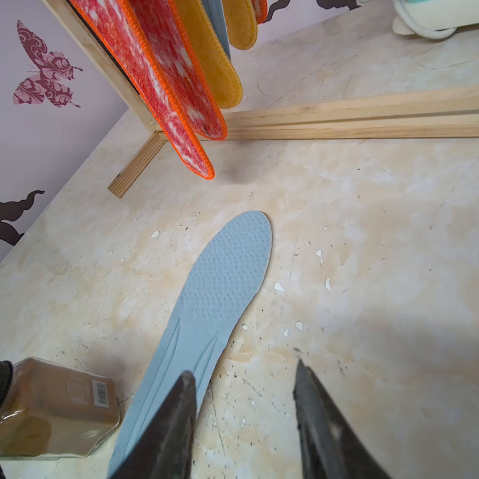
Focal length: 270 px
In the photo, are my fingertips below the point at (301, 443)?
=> No
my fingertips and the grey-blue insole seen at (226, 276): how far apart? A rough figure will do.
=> Approx. 16 centimetres
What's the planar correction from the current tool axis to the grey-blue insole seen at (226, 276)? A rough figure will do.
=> Left 2 centimetres and down 6 centimetres
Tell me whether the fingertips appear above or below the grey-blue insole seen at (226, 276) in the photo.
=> Below
